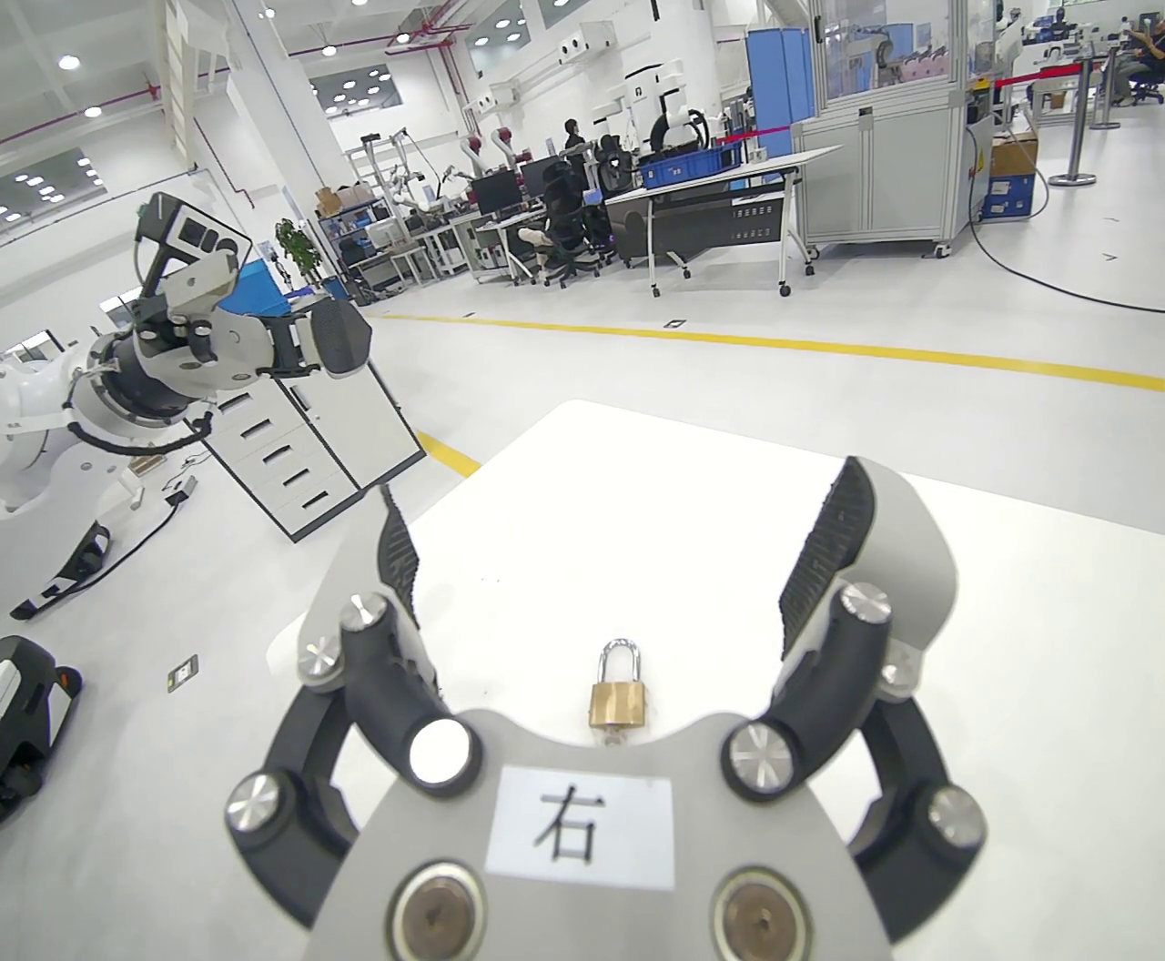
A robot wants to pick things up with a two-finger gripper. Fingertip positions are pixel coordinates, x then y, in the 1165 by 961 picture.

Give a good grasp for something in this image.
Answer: [[615, 744], [619, 675]]

